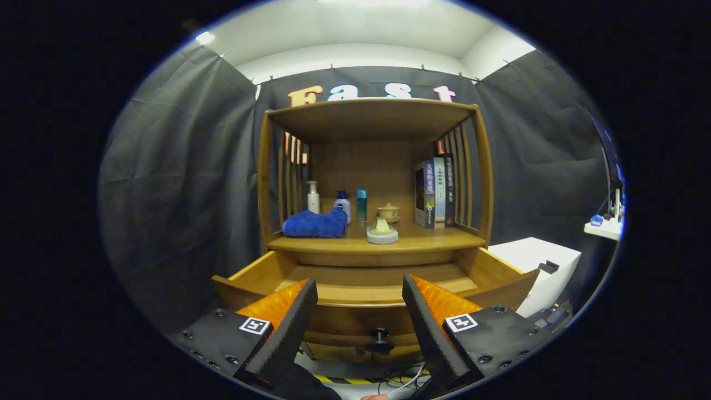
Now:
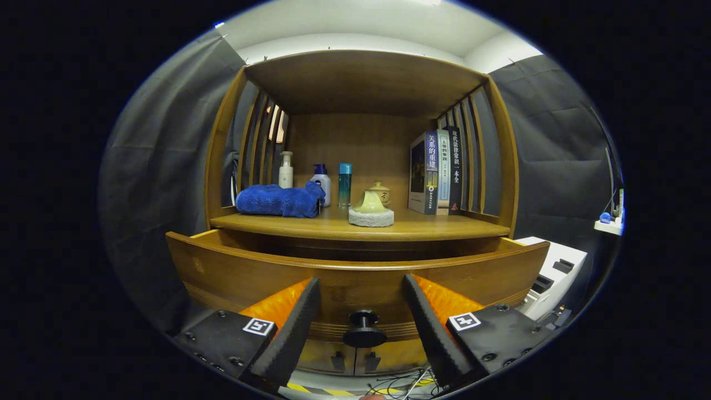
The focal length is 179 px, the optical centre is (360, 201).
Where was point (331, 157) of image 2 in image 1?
[349, 182]
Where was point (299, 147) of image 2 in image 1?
[321, 174]
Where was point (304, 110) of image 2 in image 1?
[322, 141]
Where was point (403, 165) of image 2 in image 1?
[409, 185]
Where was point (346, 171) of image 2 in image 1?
[363, 195]
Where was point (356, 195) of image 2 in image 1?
[371, 213]
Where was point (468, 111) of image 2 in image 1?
[459, 138]
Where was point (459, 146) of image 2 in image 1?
[452, 170]
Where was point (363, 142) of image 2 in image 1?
[374, 168]
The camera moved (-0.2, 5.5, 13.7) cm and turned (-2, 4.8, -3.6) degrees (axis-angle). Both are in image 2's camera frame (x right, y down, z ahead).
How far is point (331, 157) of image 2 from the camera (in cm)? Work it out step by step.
In image 1: (349, 182)
Lens distortion: too large to triangulate
Depth ≈ 60.1 cm
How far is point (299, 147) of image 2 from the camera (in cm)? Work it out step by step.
In image 1: (321, 174)
Lens distortion: too large to triangulate
Depth ≈ 60.2 cm
